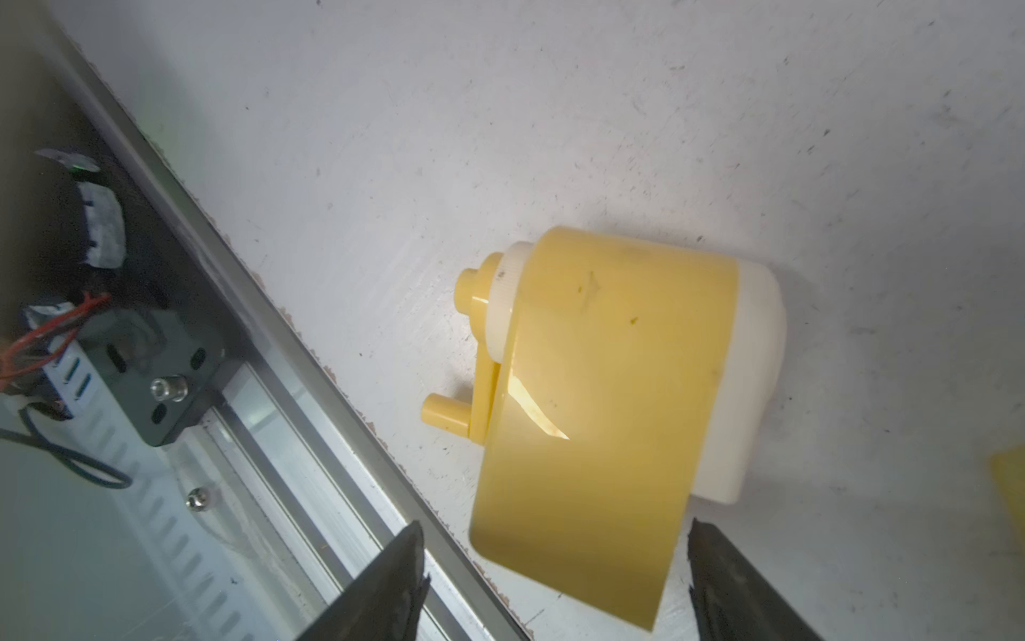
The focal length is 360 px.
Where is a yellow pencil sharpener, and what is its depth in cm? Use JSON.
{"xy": [609, 399], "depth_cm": 8.0}
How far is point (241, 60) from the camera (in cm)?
15.7
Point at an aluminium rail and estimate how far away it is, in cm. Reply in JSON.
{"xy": [297, 368], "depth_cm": 15.7}
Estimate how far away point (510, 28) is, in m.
0.13
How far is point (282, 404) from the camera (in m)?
0.16
